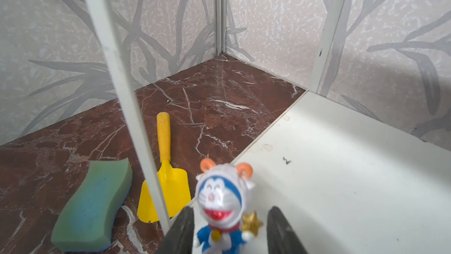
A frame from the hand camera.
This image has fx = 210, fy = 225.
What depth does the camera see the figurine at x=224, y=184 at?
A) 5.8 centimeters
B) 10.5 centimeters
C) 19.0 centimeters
B) 10.5 centimeters
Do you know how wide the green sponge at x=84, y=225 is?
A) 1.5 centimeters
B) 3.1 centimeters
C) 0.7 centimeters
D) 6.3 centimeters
D) 6.3 centimeters
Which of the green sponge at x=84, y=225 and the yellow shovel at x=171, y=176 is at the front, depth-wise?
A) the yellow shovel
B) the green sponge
B) the green sponge
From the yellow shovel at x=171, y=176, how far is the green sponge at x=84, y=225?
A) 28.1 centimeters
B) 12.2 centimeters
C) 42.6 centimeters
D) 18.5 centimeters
B) 12.2 centimeters
